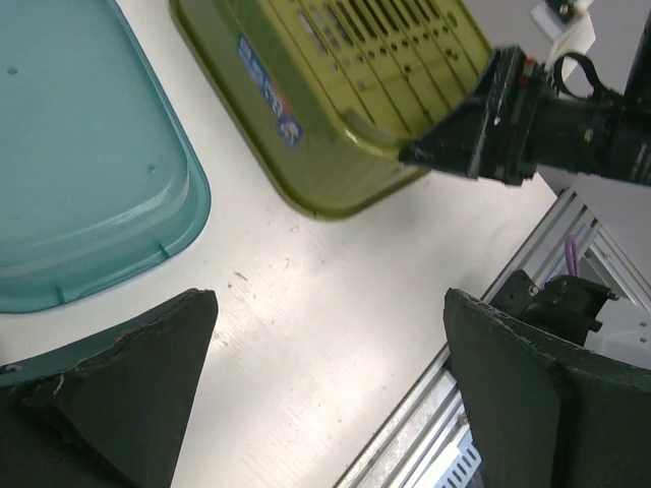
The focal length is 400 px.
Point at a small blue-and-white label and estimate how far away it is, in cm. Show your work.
Location: (290, 131)
Edges: (242, 35), (297, 144)
Span in pixels = sqrt((297 - 242)^2 + (144 - 35)^2) = 122 px
Physical span: about 11.8 cm
Depth = focal length * physical span / span in pixels = 400 * 11.8 / 122 = 38.7 cm
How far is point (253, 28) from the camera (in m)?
0.372
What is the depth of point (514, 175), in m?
0.331
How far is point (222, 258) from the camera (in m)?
0.434
